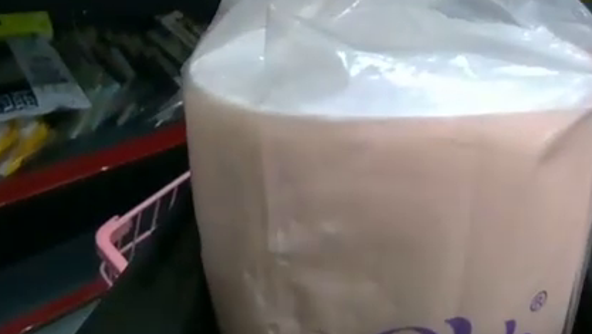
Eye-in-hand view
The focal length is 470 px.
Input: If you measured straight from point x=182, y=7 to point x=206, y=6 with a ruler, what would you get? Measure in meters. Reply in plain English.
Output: The segment joining point x=182, y=7 and point x=206, y=6 has a length of 0.062 m.
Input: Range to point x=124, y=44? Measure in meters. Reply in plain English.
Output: From the viewpoint of this photo, point x=124, y=44 is 0.986 m away.
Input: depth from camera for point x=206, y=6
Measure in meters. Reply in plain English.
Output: The z-distance from the camera to point x=206, y=6 is 1.143 m.
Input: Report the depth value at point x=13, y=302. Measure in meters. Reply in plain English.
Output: By my estimate, point x=13, y=302 is 1.066 m from the camera.
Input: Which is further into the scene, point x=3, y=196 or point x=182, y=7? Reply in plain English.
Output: Ranking point x=3, y=196 and point x=182, y=7 by depth, the farther comes out as point x=182, y=7.
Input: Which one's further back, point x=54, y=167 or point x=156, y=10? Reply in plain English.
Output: Comparing point x=156, y=10 and point x=54, y=167, the more distant object is point x=156, y=10.
